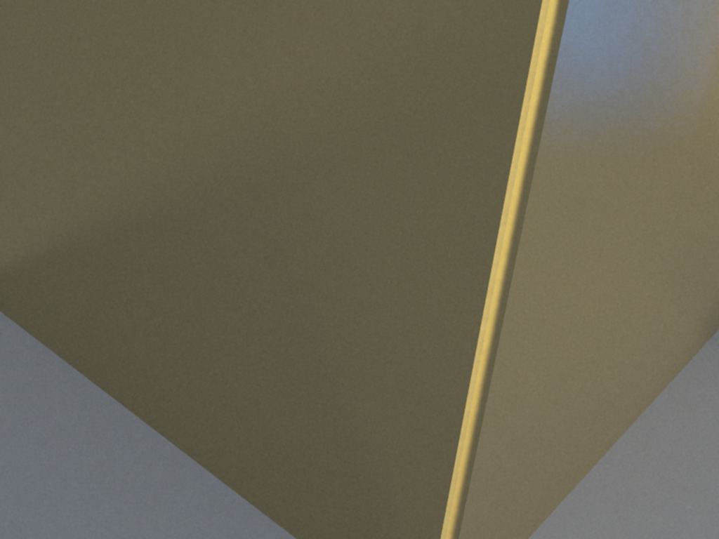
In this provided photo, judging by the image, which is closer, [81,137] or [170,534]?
[81,137]

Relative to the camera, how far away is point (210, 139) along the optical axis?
1.513 feet

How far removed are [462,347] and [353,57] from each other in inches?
3.75

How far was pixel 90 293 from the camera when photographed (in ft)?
1.898

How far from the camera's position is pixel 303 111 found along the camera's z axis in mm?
422

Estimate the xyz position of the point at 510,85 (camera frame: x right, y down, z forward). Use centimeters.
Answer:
(3.7, -4.5, 36.0)

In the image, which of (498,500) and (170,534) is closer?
(498,500)

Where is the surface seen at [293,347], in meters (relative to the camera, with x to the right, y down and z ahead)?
(-0.022, 0.027, 0.498)

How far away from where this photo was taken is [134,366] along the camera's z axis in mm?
588

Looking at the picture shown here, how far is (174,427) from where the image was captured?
595 mm

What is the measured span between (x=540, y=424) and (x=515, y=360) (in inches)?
2.69

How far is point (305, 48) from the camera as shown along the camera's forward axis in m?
0.405

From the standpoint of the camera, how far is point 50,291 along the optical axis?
60.1cm

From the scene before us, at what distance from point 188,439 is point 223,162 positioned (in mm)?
167

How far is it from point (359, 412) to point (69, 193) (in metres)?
0.141

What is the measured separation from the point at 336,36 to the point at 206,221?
116 mm

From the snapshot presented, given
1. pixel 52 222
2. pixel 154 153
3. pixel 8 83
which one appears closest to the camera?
pixel 154 153

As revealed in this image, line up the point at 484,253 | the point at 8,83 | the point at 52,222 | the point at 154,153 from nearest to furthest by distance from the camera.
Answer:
the point at 484,253, the point at 154,153, the point at 8,83, the point at 52,222

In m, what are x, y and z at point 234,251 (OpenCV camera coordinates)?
(-0.042, -0.006, 0.489)

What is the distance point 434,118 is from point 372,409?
0.437 ft

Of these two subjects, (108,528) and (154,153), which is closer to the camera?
(154,153)

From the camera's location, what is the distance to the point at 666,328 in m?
0.585

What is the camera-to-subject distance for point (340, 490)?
1.743 feet
